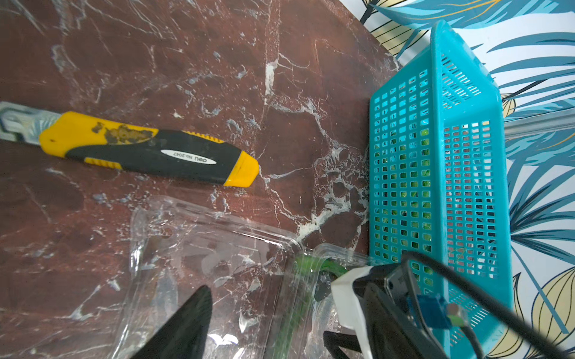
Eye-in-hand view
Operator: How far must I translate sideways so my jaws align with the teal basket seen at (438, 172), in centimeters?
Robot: right: 15 cm
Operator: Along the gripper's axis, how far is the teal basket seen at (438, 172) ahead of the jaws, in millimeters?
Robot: roughly 123 mm
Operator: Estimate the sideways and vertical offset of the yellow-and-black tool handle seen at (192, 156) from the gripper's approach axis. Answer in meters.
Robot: left: 0.07 m, then up: 0.03 m
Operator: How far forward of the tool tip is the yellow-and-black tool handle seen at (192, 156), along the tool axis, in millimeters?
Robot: roughly 82 mm
